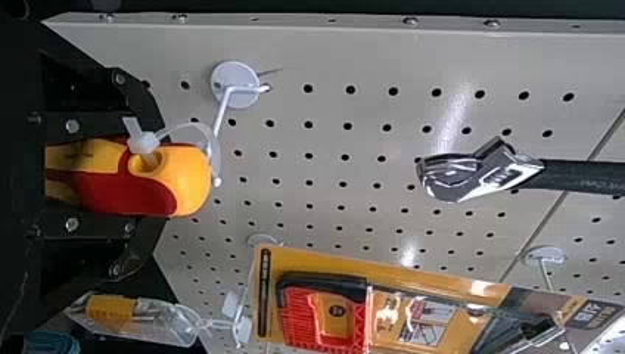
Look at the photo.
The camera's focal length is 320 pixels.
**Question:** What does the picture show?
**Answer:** A black gripper is around an orange and red handle hanging on a pegboard, with other tools and packaged items nearby.

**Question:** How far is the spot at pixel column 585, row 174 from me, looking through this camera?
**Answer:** 14.7 centimetres

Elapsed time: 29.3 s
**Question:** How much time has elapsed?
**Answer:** 29.3 seconds

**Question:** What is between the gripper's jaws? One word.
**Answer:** Handle

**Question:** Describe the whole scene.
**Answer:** A pale pegboard with white hooks fills the background, and a black gripper on the left surrounds an orange and red handle with a plastic tie through it. On the right is a shiny metal tool head with a black handle. Below are a long orange and black package with a red-handled tool and a clear plastic item with an orange label.

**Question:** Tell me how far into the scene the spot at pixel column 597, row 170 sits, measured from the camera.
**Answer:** 14.7 centimetres

